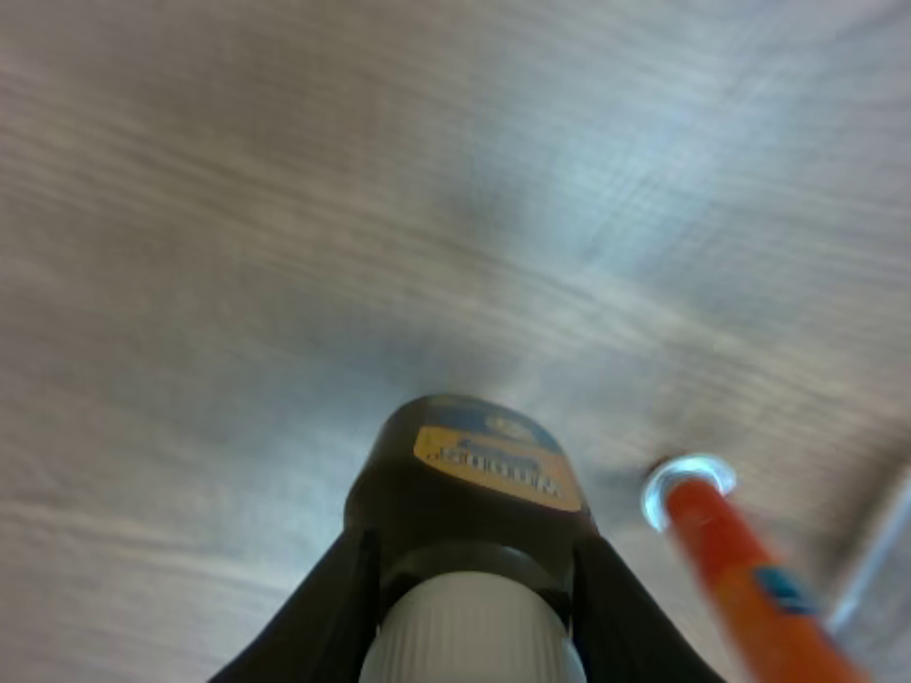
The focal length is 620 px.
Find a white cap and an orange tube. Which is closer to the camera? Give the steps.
White cap: at (473, 628), depth ≈ 7.2 cm
Orange tube: at (784, 644), depth ≈ 16.5 cm
Compare the depths: 7.2 < 16.5
Closer: white cap
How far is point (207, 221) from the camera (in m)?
0.222
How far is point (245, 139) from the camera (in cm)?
21.4
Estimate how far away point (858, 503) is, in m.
0.264
